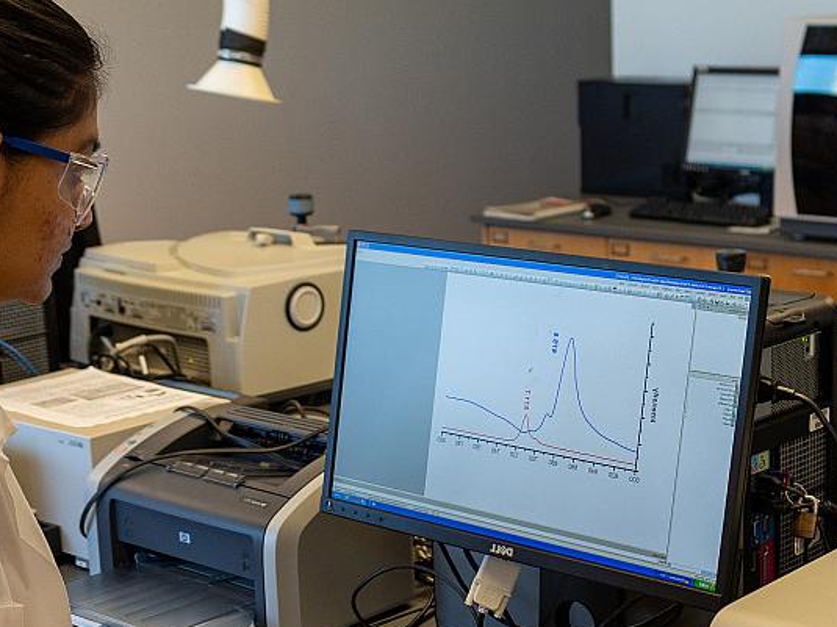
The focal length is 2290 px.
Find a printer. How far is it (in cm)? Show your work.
Location: (229, 541)
Edges: (97, 548), (407, 538)
Size in the image = √((407 − 97)² + (548 − 538)²) = 310 px
Real size ≈ 37.3 cm
Distance from the camera = focal length × real size ÷ size in the image = 2290 × 37.3 ÷ 310 = 275.5 cm
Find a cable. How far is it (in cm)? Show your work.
Location: (177, 458)
Edges: (80, 512), (327, 427)
Size in the image = √((327 − 80)² + (512 − 427)²) = 261 px
Real size ≈ 32.9 cm
Distance from the camera = focal length × real size ÷ size in the image = 2290 × 32.9 ÷ 261 = 288.7 cm
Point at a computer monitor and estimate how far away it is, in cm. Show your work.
Location: (551, 421)
Edges: (340, 322), (739, 505)
Size in the image = √((739 − 340)² + (505 − 322)²) = 439 px
Real size ≈ 45.7 cm
Distance from the camera = focal length × real size ÷ size in the image = 2290 × 45.7 ÷ 439 = 238.4 cm
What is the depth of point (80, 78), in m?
2.107
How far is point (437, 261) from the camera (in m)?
2.462
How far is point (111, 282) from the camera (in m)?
3.627
